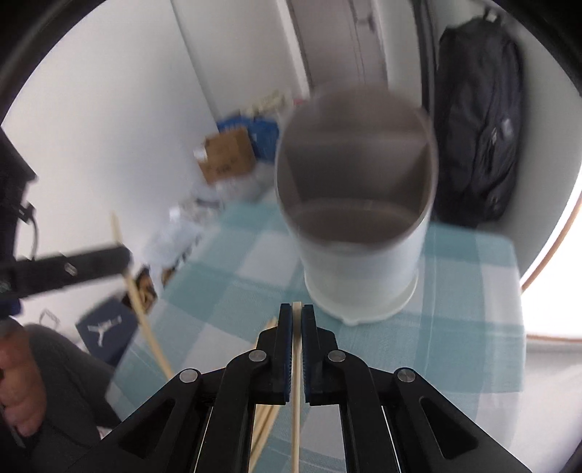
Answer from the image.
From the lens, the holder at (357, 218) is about 14.5 cm away.
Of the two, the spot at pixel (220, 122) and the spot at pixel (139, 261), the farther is the spot at pixel (220, 122).
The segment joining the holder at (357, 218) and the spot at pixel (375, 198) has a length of 3.9 cm.
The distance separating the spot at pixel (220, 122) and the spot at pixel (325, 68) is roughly 146.3 cm.
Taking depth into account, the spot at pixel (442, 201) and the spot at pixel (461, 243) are 22.4 cm apart.
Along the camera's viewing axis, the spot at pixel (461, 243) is 22.1 cm out.
